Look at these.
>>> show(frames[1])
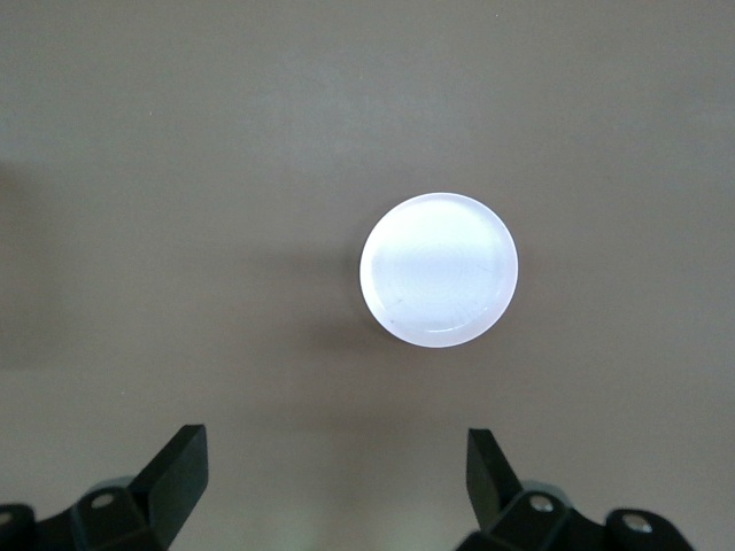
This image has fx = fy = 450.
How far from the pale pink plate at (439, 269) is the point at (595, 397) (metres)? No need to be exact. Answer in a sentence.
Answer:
The point at (595, 397) and the pale pink plate at (439, 269) are 0.27 metres apart.
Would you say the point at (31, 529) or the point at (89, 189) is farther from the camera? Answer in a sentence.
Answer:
Of the point at (31, 529) and the point at (89, 189), the more distant from the viewpoint is the point at (89, 189).
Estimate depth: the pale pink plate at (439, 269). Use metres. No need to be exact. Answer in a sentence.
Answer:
Judging by eye, the pale pink plate at (439, 269) is 0.53 metres from the camera.
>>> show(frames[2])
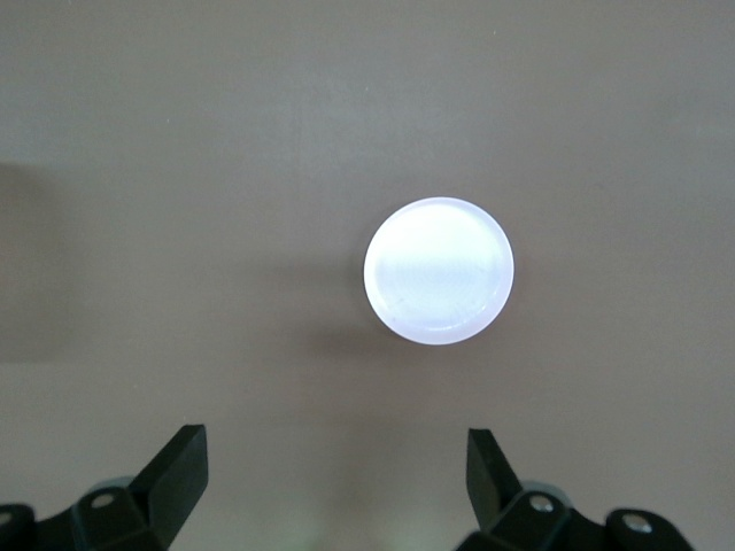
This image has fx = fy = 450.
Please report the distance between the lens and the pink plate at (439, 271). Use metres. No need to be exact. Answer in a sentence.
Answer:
The image puts the pink plate at (439, 271) at a depth of 0.56 metres.
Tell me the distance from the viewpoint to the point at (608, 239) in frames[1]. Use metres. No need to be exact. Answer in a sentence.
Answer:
Looking through the camera, the point at (608, 239) in frames[1] is about 0.53 metres away.
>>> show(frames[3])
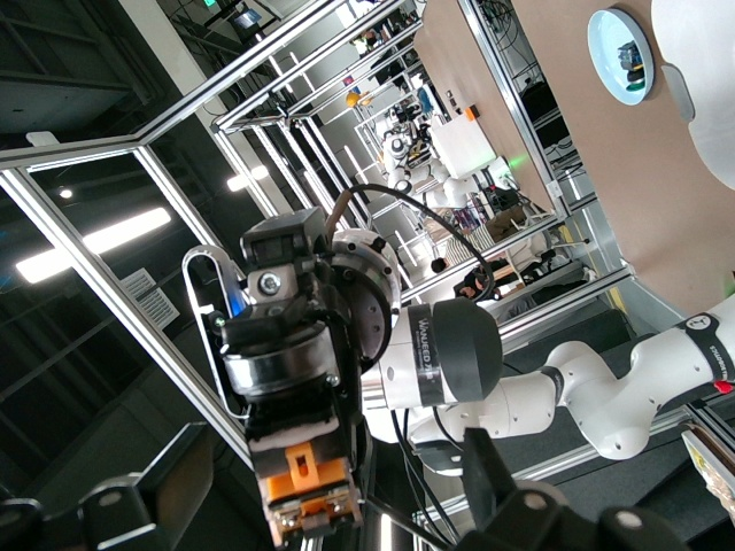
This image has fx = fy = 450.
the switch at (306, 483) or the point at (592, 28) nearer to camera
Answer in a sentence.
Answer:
Looking at the switch at (306, 483) and the point at (592, 28), what sits nearer the lens is the switch at (306, 483).
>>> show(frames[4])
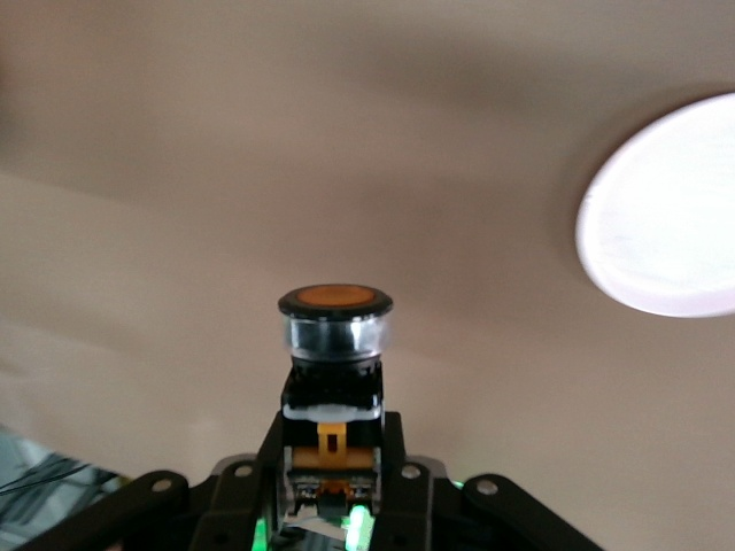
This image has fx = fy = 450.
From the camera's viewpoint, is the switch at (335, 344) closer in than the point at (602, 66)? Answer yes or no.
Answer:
Yes
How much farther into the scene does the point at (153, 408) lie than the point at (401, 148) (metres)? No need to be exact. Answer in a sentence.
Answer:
The additional distance from the camera to the point at (153, 408), beyond the point at (401, 148), is 0.29 metres.
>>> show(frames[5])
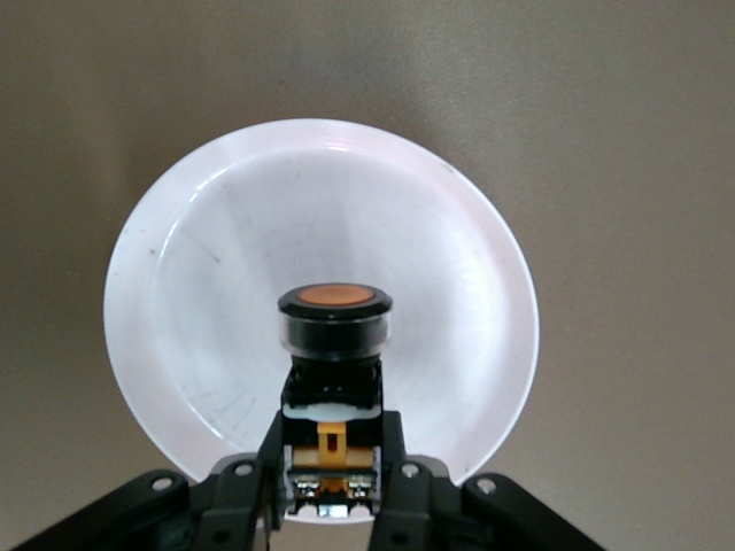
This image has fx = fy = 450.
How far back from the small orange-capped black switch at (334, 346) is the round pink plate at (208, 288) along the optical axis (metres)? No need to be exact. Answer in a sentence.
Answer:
In this image, the round pink plate at (208, 288) is behind the small orange-capped black switch at (334, 346) by roughly 0.08 metres.
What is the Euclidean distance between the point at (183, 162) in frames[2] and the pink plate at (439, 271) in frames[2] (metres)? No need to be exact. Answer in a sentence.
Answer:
Going straight from the point at (183, 162) in frames[2] to the pink plate at (439, 271) in frames[2] covers 0.34 metres.
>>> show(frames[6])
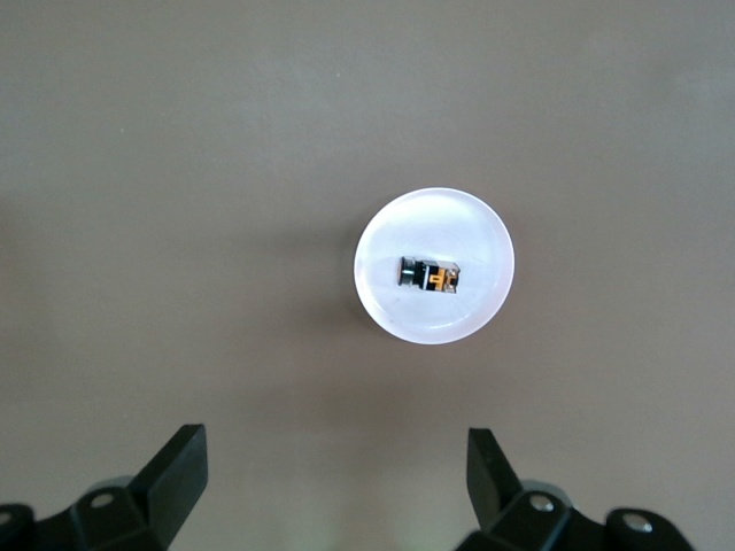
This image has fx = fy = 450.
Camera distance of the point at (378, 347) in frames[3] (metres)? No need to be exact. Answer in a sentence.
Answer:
Measured from the camera, the point at (378, 347) in frames[3] is 0.29 metres away.
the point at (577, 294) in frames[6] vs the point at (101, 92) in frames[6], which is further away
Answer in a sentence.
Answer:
Of the two, the point at (577, 294) in frames[6] and the point at (101, 92) in frames[6], the farther is the point at (577, 294) in frames[6].
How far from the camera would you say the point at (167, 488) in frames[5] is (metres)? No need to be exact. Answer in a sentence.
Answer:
Judging by eye, the point at (167, 488) in frames[5] is 0.11 metres from the camera.
